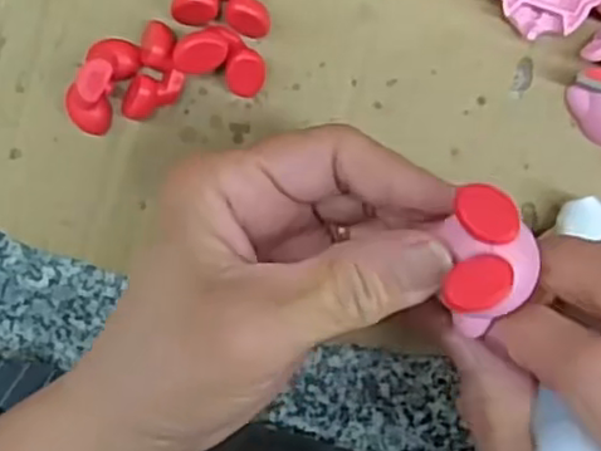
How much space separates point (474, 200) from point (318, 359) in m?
0.111

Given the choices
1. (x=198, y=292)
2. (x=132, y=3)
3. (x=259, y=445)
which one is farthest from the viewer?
(x=259, y=445)

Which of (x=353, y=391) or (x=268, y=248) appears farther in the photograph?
(x=353, y=391)

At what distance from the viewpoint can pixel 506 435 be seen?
22.2 cm

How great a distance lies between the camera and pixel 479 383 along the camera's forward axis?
0.225 meters

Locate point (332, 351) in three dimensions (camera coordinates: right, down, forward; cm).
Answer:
(1.2, 4.6, 28.8)

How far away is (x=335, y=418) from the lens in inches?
11.44

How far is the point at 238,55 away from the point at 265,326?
10.2 centimetres

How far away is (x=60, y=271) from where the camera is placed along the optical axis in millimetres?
274

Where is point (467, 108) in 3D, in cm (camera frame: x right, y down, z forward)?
(5.9, -4.1, 28.4)

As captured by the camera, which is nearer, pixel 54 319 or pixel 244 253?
pixel 244 253

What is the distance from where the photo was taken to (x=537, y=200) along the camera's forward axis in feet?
0.952

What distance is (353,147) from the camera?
22.3cm

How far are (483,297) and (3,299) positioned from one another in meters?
0.166

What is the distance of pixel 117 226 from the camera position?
27.3 centimetres

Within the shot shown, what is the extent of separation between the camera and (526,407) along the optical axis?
22.0 centimetres

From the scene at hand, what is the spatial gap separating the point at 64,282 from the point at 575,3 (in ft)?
0.645

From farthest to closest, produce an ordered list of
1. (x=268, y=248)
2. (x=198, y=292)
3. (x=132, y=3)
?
1. (x=132, y=3)
2. (x=268, y=248)
3. (x=198, y=292)

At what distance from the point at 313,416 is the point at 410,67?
0.130 m

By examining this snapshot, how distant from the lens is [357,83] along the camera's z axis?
27.8 centimetres

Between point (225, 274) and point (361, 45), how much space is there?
0.108 metres

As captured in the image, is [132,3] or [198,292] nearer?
[198,292]

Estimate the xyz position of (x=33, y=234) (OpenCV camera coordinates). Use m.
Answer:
(-0.091, 0.003, 0.271)
